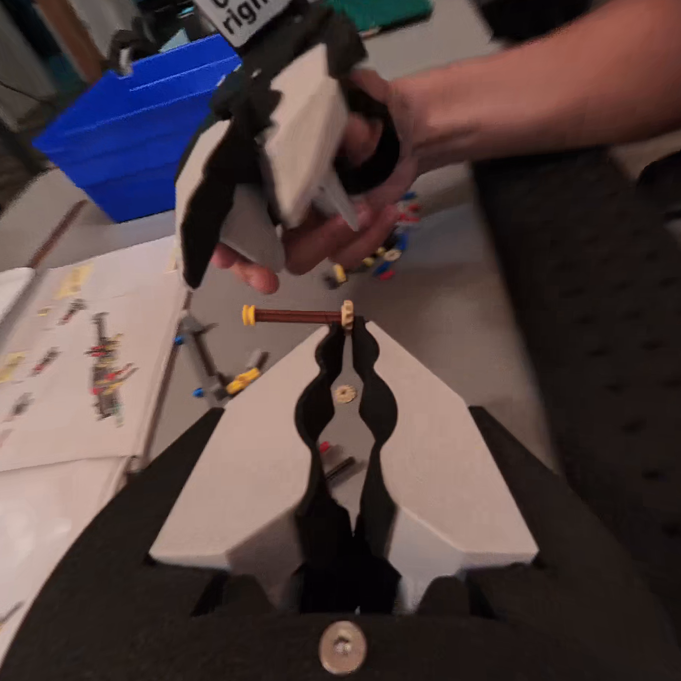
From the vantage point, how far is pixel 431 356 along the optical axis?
0.805 ft

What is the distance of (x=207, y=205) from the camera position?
0.542 ft

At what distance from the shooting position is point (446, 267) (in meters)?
0.293

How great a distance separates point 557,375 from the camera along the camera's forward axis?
19.6 centimetres

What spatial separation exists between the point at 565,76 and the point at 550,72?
1.0 centimetres

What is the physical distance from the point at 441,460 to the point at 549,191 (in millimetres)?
275

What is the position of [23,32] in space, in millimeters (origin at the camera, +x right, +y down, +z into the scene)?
(-3259, -3133, 4482)

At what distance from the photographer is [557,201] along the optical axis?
276 mm

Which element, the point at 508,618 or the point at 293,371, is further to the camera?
the point at 293,371

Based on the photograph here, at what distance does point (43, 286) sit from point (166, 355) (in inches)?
9.19

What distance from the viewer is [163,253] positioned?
0.413m

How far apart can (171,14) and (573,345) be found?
5836 millimetres

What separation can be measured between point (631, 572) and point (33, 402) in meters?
0.386

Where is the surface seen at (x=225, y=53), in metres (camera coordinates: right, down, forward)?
(-0.142, -0.356, 0.536)

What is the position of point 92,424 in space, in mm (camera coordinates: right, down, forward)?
(-175, 63, 280)

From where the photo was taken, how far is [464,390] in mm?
223

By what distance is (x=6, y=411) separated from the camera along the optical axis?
0.316 meters

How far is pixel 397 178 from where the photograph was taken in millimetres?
262
